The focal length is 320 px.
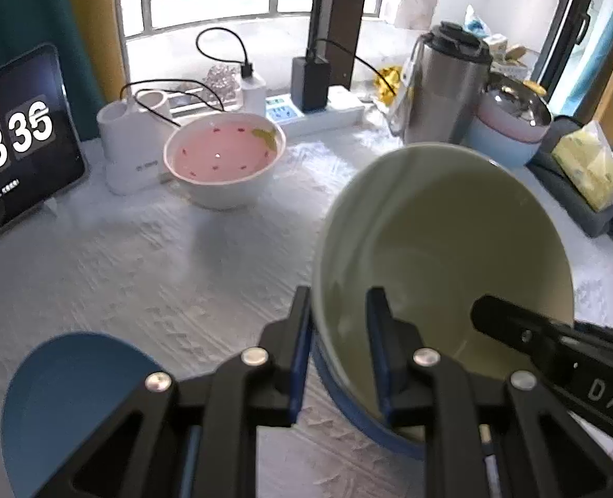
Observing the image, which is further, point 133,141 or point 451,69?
point 133,141

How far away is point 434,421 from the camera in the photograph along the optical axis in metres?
0.060

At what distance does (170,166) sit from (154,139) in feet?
0.288

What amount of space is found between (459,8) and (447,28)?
2163 millimetres

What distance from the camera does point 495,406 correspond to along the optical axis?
61 millimetres

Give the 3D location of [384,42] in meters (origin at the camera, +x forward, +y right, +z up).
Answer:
(1.704, 0.483, 1.328)

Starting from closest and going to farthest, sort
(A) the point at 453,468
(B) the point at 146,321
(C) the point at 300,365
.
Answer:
(A) the point at 453,468
(C) the point at 300,365
(B) the point at 146,321

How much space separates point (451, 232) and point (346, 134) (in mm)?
282

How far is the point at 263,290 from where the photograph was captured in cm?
25.8

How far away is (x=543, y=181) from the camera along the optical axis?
35.5 centimetres

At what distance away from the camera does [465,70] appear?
0.851ft

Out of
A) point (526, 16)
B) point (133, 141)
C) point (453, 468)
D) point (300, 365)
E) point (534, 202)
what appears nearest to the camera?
point (453, 468)

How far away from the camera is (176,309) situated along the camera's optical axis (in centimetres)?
24.2

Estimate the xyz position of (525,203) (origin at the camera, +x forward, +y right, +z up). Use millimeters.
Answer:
(122, 101, 19)

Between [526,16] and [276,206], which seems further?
[526,16]

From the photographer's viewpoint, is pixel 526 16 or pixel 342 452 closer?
pixel 342 452

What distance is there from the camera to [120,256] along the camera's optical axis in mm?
264

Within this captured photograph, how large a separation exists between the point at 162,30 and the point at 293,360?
1.810 metres

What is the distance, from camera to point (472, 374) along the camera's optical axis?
71mm

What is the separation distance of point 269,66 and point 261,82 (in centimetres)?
148.1

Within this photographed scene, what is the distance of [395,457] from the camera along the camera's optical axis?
18.3cm

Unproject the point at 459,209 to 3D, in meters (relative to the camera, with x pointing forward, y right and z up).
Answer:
(0.144, 0.075, 0.018)

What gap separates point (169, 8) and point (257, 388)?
1823 mm
